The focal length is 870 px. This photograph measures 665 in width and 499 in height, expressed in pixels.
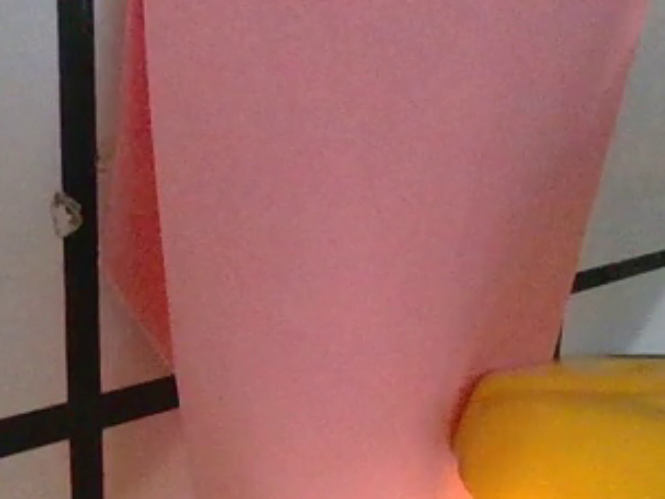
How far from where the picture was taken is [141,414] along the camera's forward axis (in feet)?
0.302

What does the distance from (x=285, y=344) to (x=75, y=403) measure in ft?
0.094

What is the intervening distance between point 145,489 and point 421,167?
57 mm

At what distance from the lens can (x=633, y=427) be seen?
0.113 m

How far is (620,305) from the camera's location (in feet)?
0.594

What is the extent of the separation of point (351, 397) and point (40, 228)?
2.04 inches

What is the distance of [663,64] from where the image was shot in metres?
0.179

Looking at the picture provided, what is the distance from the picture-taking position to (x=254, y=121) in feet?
0.318

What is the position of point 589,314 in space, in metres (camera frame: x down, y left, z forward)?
(0.013, -0.049, 0.170)

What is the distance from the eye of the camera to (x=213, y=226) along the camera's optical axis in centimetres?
9.4

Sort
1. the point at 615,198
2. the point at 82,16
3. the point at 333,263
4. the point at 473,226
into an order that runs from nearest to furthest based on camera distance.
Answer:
the point at 82,16
the point at 333,263
the point at 473,226
the point at 615,198

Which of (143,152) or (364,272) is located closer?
(143,152)

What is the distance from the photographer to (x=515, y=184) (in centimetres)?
14.1

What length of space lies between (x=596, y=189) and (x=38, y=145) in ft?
0.366

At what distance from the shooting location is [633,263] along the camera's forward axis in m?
0.183

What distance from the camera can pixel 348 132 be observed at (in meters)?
0.109

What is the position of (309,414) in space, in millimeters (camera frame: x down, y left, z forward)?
(21, 3, 110)

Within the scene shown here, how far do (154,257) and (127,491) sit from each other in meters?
0.026

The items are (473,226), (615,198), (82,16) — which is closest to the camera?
(82,16)

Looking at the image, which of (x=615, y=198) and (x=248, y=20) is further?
(x=615, y=198)

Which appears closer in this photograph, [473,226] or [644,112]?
[473,226]

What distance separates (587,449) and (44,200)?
7.7 centimetres

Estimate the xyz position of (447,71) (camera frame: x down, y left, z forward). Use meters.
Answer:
(-0.025, -0.016, 0.123)
